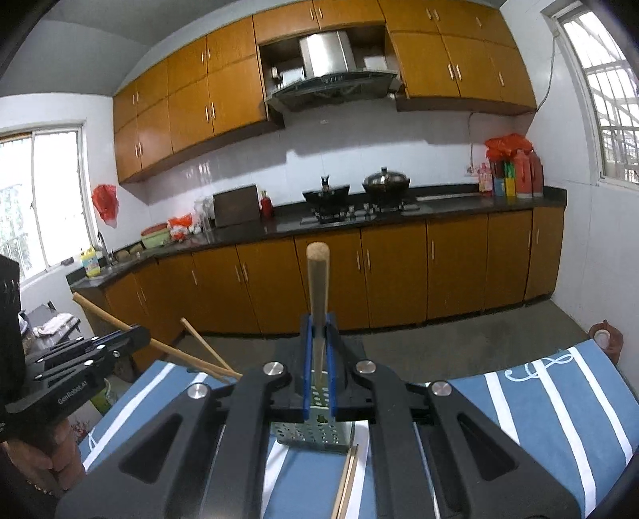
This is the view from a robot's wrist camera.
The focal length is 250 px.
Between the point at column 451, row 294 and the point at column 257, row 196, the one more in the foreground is the point at column 451, row 294.
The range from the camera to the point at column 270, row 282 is 1.53 meters.
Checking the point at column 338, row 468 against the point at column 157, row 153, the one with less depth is the point at column 338, row 468.
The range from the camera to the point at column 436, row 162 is 1.64 meters.
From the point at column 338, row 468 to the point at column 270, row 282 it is 1.31 meters.
